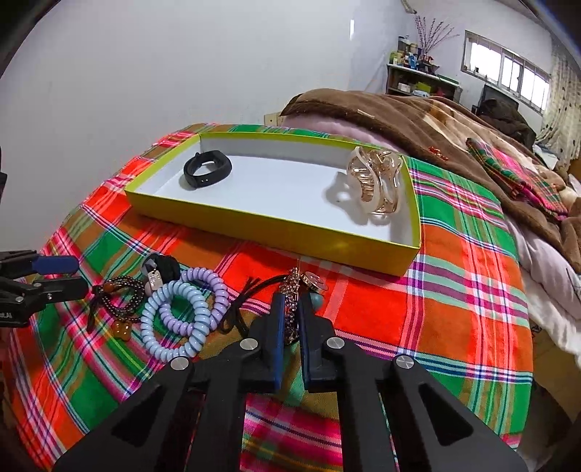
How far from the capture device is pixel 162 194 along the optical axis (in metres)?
0.230

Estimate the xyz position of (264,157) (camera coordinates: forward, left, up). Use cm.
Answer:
(27.6, 3.2, 11.3)

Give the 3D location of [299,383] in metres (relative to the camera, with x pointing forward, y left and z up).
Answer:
(0.107, -0.006, -0.078)

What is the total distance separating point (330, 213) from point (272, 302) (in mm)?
115

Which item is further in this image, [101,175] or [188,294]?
[101,175]

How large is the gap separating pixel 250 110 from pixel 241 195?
1.027m

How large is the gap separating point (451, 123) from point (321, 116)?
0.530 m

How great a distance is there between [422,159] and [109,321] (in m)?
0.510

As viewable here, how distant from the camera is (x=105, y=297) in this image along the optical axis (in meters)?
0.133

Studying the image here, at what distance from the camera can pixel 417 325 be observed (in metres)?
0.122

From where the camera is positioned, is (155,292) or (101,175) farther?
(101,175)

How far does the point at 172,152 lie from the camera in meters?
0.245

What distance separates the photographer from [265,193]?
8.67 inches

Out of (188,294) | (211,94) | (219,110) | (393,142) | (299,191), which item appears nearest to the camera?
(188,294)

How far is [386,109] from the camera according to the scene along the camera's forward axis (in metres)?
0.434

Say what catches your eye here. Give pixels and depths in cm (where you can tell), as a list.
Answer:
- gold round charm [315,281]: 14.0 cm
- black hair tie [163,269]
- dark bead bracelet [120,298]
- yellow box [272,227]: 15.6 cm
- brown blanket [418,120]: 46.0 cm
- black fitness band [207,173]

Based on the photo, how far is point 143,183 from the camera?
8.46 inches

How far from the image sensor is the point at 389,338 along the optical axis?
12.0cm
